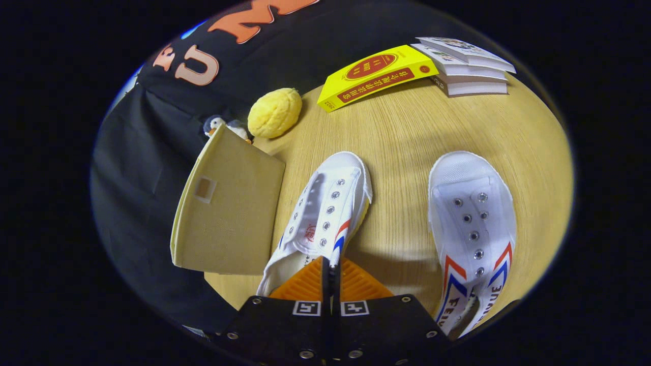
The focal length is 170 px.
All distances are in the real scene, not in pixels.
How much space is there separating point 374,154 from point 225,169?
23.3 centimetres

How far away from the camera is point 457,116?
6.61 inches

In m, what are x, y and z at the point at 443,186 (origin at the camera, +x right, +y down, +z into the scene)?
(0.096, -0.003, 0.122)

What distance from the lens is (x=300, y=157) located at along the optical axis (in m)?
0.34

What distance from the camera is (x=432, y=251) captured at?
0.438 ft

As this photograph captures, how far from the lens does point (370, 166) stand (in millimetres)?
226

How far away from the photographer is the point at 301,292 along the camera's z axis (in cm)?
8.3

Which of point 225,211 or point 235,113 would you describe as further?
point 235,113

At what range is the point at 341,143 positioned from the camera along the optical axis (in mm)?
280

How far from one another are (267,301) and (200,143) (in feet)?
3.70

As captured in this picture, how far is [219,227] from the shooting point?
20.0 cm

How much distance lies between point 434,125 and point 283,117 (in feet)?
1.09

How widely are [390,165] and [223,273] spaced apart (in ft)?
0.98

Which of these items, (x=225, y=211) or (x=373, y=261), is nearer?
(x=373, y=261)

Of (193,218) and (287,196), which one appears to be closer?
(193,218)

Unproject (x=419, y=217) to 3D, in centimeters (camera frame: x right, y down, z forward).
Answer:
(9.3, 3.5, 15.9)

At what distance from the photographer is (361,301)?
66mm
